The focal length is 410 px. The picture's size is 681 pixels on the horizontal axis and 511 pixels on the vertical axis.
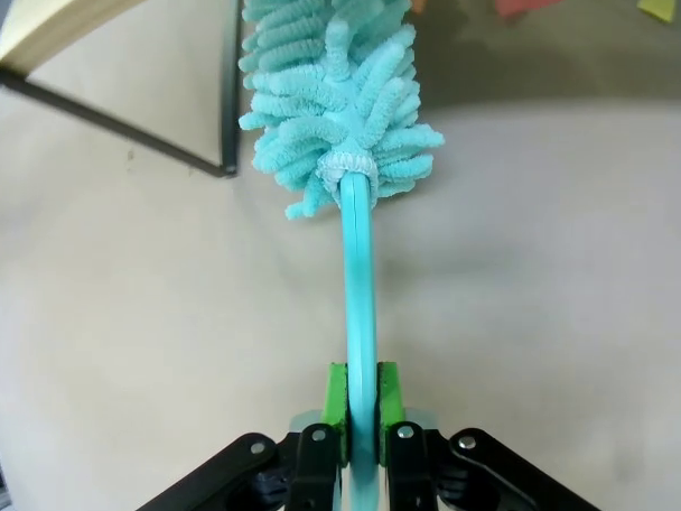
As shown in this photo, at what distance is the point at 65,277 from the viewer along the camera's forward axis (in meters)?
0.308

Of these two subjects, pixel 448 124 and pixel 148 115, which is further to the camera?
pixel 148 115

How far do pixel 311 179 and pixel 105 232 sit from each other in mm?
220

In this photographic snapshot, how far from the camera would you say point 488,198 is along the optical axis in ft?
0.618

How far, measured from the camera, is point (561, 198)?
6.89 inches

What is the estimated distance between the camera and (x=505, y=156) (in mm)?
186

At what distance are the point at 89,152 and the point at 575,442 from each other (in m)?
0.408

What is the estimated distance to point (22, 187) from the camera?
353mm

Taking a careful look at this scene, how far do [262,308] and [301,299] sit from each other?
0.085ft

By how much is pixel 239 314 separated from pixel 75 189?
0.212 m

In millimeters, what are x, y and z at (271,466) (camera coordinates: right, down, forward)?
(-17, 51, 89)

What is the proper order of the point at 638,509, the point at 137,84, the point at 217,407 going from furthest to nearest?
the point at 137,84, the point at 217,407, the point at 638,509

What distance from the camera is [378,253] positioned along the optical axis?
20.8 centimetres

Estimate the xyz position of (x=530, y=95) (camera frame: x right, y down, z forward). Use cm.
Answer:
(9.7, -8.2, 18.2)

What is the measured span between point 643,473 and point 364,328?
17.6 cm

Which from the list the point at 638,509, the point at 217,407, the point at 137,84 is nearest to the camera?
the point at 638,509

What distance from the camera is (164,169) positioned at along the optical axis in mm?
267

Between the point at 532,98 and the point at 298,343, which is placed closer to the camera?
the point at 532,98

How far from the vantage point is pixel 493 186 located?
0.616ft

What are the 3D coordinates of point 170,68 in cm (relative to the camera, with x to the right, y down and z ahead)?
(-12.9, -14.4, 27.4)

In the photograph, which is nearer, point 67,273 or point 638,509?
point 638,509

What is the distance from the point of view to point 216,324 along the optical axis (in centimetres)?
24.2

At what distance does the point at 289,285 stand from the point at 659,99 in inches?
9.04
